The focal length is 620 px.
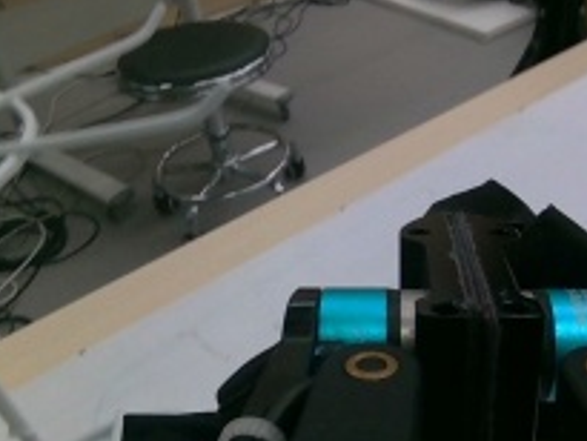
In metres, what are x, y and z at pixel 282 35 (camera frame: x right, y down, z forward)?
(-0.035, -0.701, 2.404)

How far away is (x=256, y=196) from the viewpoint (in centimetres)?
152.1

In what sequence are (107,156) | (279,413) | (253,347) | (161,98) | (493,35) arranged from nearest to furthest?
(279,413) < (253,347) < (161,98) < (107,156) < (493,35)

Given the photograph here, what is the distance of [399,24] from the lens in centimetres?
234.1

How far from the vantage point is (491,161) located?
483 millimetres

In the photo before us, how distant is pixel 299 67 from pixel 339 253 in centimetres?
181.0

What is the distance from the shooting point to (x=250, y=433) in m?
0.07

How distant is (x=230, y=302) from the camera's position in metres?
0.41

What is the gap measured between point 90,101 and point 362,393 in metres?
2.24

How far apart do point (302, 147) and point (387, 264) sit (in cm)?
134.9

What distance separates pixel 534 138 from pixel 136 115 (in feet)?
5.55

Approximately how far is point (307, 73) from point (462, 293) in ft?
6.88

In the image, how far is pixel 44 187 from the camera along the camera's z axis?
1.76 m

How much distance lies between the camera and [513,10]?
2204mm

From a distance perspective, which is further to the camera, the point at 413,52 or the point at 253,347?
the point at 413,52

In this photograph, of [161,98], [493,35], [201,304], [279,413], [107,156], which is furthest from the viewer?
[493,35]

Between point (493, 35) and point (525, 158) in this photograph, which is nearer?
point (525, 158)

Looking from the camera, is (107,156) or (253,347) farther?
(107,156)

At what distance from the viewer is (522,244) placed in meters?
0.10

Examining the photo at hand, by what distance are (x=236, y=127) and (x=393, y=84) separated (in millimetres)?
598

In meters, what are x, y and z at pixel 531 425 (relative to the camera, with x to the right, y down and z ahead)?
(0.031, 0.027, 0.076)

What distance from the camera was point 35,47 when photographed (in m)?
1.73

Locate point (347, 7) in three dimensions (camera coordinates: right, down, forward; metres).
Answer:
(0.229, -0.874, 2.555)
